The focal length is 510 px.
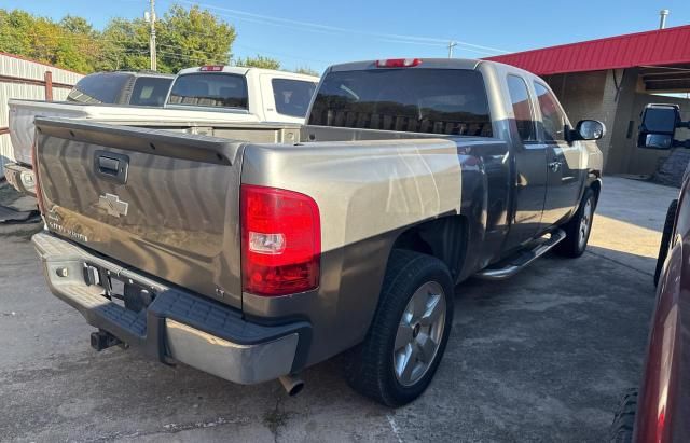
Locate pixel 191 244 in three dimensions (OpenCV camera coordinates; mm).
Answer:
(-664, 98, 2217)

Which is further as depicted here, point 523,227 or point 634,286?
point 634,286

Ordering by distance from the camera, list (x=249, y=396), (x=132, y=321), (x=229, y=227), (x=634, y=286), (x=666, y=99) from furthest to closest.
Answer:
(x=666, y=99) > (x=634, y=286) > (x=249, y=396) > (x=132, y=321) > (x=229, y=227)

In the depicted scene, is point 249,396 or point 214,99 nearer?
point 249,396

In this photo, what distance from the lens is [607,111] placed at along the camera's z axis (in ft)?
55.1

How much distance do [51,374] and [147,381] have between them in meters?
0.60

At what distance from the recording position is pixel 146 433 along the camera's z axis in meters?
2.59

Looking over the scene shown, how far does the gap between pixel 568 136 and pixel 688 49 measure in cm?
1108

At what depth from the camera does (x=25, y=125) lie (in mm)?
5469

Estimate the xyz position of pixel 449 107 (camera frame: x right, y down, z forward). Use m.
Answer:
(0.80, -0.88, 3.94)

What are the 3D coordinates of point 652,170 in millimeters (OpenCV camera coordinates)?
(11381, -1874, 18969)

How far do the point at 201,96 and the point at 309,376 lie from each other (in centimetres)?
559

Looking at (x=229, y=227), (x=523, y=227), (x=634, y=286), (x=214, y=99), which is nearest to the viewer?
(x=229, y=227)

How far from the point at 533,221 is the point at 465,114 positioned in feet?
3.71

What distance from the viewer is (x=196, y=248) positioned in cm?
220

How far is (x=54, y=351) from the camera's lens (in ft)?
11.2

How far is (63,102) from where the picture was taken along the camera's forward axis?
583 centimetres

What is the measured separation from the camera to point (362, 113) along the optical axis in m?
4.43

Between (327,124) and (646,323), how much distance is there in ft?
10.6

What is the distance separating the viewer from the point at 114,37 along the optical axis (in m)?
57.6

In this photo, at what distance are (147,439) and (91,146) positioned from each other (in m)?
1.50

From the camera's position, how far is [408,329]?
111 inches

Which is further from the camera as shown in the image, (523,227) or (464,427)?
(523,227)
